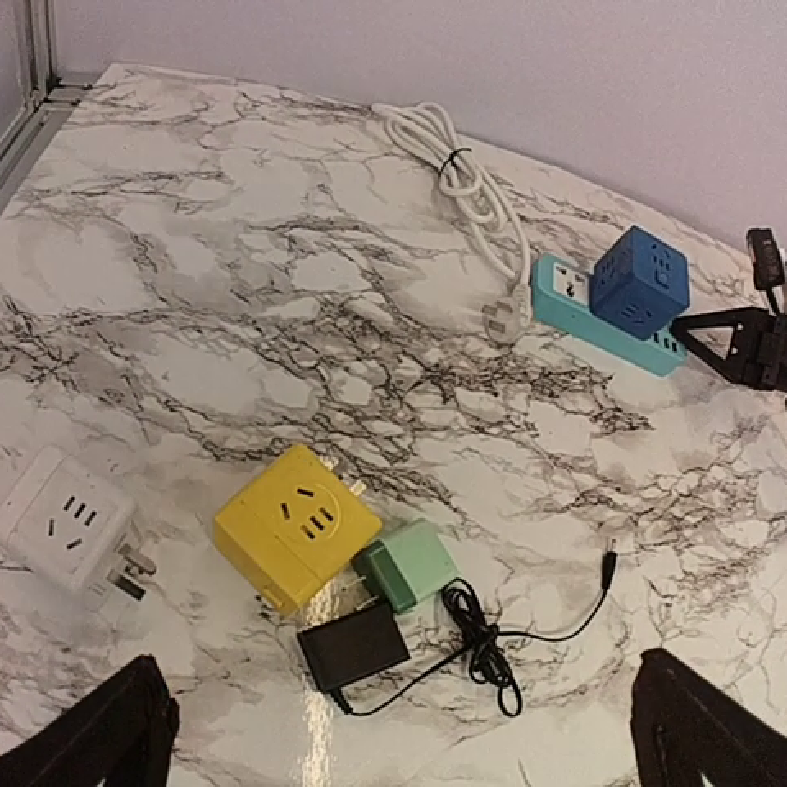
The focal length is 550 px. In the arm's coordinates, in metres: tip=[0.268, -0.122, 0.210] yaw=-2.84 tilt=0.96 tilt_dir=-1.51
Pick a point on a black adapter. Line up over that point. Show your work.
Black adapter: pixel (350, 648)
Spot straight below the gripper: (279, 681)
Gap right in the image ~ 0.032 m
Gap up in the image ~ 0.018 m
Image right, in the arm's axes = (cos(yaw), sin(yaw)) = (cos(-2.84), sin(-2.84)) = (-0.955, -0.297)
Image up, in the arm's axes = (-sin(yaw), cos(yaw)) = (0.297, -0.955)
Move = gap right * image right + gap up * image up = 0.032 * (-0.955, -0.297) + 0.018 * (0.297, -0.955) = (-0.025, -0.027) m
Goal = tip + move = (0.268, -0.122) + (-0.025, -0.027) = (0.243, -0.149) m
Distance to move = sqrt((-0.025)**2 + (-0.027)**2) = 0.037 m
Lined up to begin with (within 0.02 m)? 0.037 >= 0.02, so no
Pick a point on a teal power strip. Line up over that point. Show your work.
Teal power strip: pixel (558, 286)
Spot straight below the gripper: (279, 681)
Gap right in the image ~ 0.202 m
Gap up in the image ~ 0.294 m
Image right, in the arm's axes = (cos(yaw), sin(yaw)) = (cos(-2.84), sin(-2.84)) = (-0.955, -0.297)
Image up, in the arm's axes = (-sin(yaw), cos(yaw)) = (0.297, -0.955)
Move = gap right * image right + gap up * image up = 0.202 * (-0.955, -0.297) + 0.294 * (0.297, -0.955) = (-0.106, -0.341) m
Goal = tip + move = (0.268, -0.122) + (-0.106, -0.341) = (0.162, -0.463) m
Distance to move = sqrt((-0.106)**2 + (-0.341)**2) = 0.357 m
Lined up to begin with (within 0.02 m)? 0.357 >= 0.02, so no
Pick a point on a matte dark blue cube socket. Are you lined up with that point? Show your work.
Matte dark blue cube socket: pixel (638, 286)
Spot straight below the gripper: (279, 681)
Gap right in the image ~ 0.243 m
Gap up in the image ~ 0.269 m
Image right, in the arm's axes = (cos(yaw), sin(yaw)) = (cos(-2.84), sin(-2.84)) = (-0.955, -0.297)
Image up, in the arm's axes = (-sin(yaw), cos(yaw)) = (0.297, -0.955)
Move = gap right * image right + gap up * image up = 0.243 * (-0.955, -0.297) + 0.269 * (0.297, -0.955) = (-0.152, -0.329) m
Goal = tip + move = (0.268, -0.122) + (-0.152, -0.329) = (0.116, -0.451) m
Distance to move = sqrt((-0.152)**2 + (-0.329)**2) = 0.362 m
Lined up (within 0.02 m)? 0.362 >= 0.02, so no
